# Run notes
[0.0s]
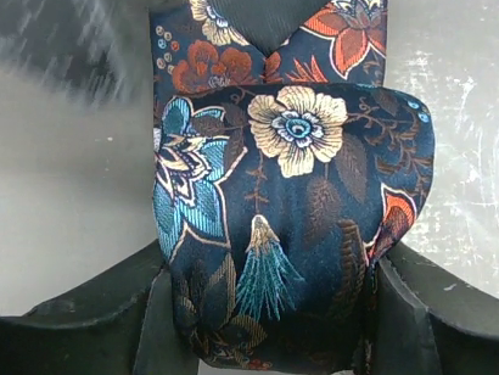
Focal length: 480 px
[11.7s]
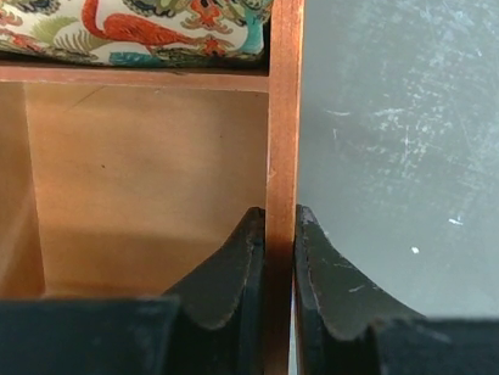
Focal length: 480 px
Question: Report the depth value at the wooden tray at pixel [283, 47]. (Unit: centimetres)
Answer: 9.5cm

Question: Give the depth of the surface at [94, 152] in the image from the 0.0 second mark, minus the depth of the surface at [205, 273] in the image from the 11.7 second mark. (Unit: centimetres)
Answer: 6.8cm

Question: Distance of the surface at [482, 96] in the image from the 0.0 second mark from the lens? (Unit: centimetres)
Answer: 14.8cm

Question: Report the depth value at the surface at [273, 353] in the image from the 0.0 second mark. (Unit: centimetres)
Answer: 10.6cm

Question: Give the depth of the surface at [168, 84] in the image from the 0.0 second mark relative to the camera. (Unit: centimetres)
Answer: 14.9cm

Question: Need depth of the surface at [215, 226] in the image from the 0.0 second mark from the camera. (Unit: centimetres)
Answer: 9.9cm

